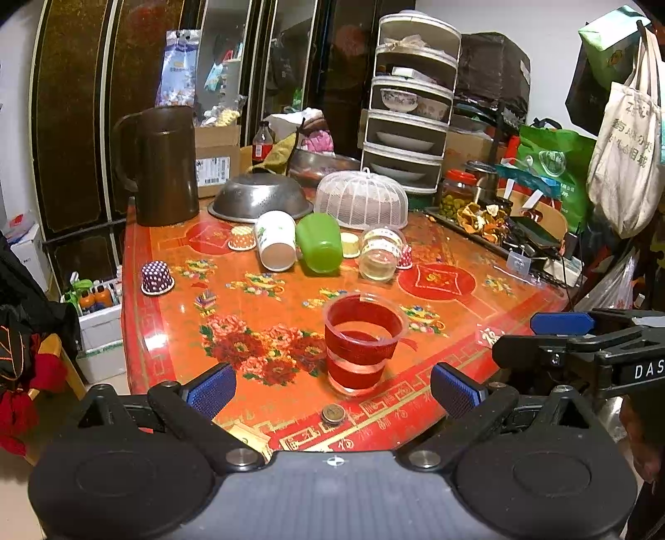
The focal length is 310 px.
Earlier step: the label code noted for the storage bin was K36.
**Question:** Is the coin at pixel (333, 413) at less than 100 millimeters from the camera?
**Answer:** No.

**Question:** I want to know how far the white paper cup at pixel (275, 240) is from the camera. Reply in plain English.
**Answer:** Looks like 425 millimeters.

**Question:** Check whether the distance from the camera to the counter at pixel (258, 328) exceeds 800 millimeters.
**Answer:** No.

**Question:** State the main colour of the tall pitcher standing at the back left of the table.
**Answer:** The tall pitcher is dark brown.

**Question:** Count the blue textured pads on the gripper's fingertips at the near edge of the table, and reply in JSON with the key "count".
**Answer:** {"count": 2}

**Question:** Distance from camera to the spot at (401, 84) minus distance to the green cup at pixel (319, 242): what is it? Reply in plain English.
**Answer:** Around 191 millimeters deeper.

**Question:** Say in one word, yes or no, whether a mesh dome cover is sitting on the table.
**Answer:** Yes

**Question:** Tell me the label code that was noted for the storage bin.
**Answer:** The label code noted for the storage bin was K36.

